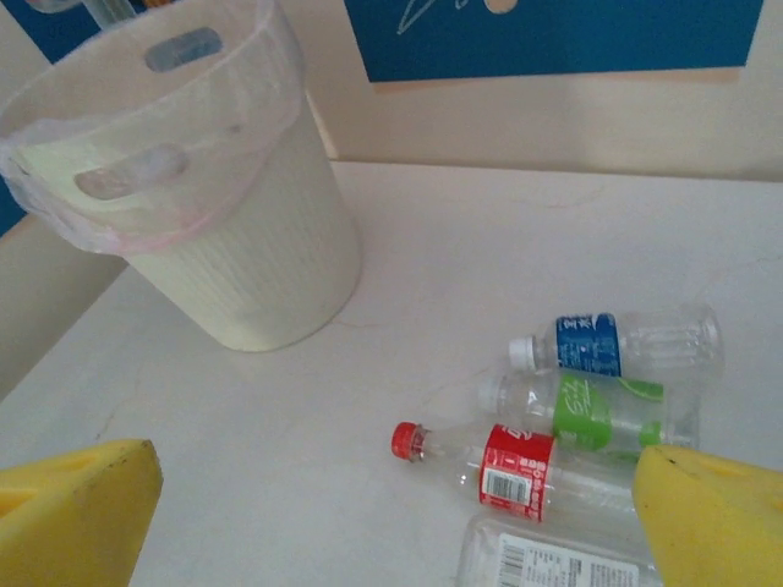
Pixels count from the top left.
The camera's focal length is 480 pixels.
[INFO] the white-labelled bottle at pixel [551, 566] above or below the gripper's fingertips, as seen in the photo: Below
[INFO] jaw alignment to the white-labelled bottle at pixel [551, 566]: Right 10 cm, then down 22 cm
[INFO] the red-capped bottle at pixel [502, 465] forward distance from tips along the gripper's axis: 18 cm
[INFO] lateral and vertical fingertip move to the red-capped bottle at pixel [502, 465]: Right 8 cm, then down 19 cm
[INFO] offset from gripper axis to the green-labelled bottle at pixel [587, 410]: Right 14 cm, then down 17 cm
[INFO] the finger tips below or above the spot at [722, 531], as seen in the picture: Above
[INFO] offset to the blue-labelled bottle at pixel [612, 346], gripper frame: Right 17 cm, then down 14 cm, then forward 25 cm
